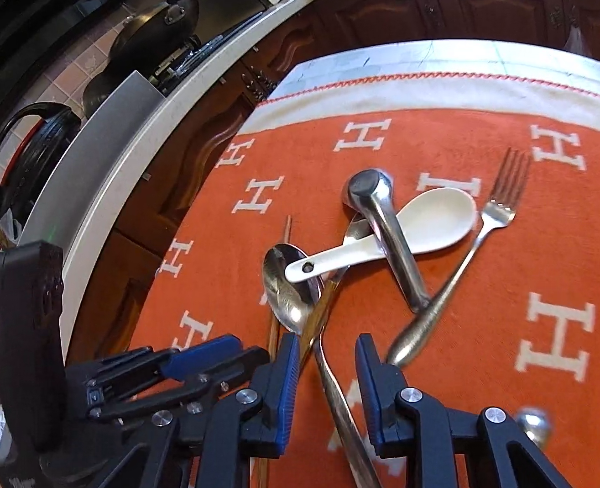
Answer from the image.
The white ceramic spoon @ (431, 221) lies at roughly 156 mm from the camera.
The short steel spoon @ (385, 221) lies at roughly 159 mm from the camera.
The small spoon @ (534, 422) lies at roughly 78 mm from the camera.
